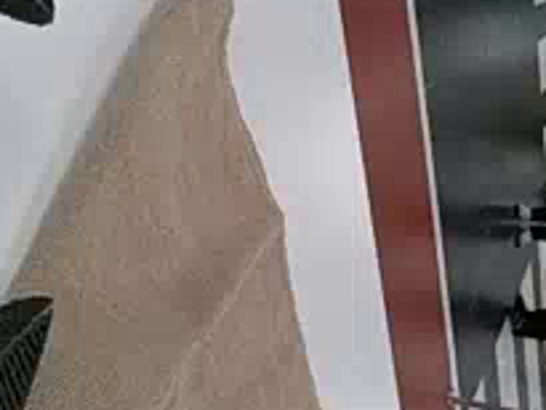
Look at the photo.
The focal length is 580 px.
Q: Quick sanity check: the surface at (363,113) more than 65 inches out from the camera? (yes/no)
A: Yes.
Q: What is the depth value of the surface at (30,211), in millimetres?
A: About 299 millimetres.
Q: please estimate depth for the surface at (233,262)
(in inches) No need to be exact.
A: I'd say 16 inches.
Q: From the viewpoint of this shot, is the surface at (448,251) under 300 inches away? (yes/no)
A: Yes.
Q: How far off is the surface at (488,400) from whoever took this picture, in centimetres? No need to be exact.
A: Estimated at 428 centimetres.
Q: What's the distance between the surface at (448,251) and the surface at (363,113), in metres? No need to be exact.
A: Best guess: 1.39 metres.
